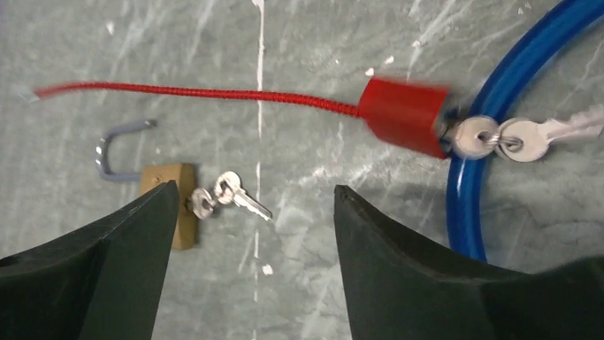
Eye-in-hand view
1. my fingertips and the small silver key seen at x=583, y=127, less than 20 cm apart?
yes
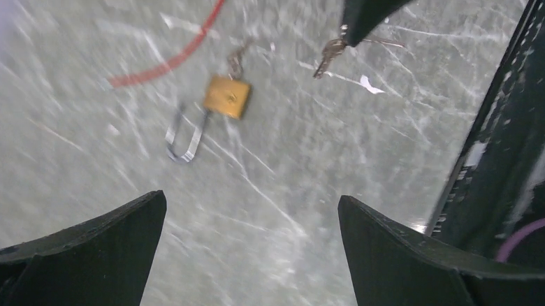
2. my fingertips and the brass padlock seen at x=226, y=96, less than 10 cm apart?
no
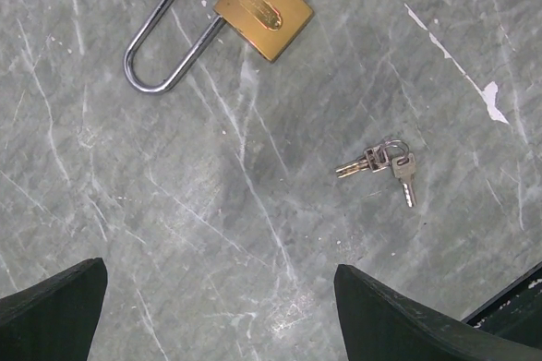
3. my fingertips and the small silver key seen at x=404, y=165, less than 40 cm apart?
yes
